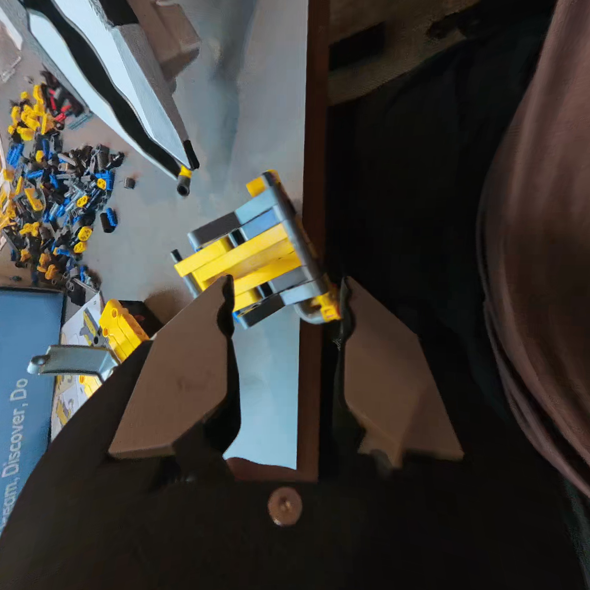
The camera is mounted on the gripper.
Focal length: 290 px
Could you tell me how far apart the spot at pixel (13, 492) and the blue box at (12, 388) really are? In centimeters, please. 10.3 cm
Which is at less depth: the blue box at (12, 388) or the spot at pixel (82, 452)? The spot at pixel (82, 452)
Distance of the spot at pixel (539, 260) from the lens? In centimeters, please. 12.9 cm
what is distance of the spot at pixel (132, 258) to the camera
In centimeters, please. 23.9 cm
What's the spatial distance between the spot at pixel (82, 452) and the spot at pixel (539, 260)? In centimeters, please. 17.4 cm
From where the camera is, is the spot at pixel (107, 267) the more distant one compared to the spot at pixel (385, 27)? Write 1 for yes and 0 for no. 0
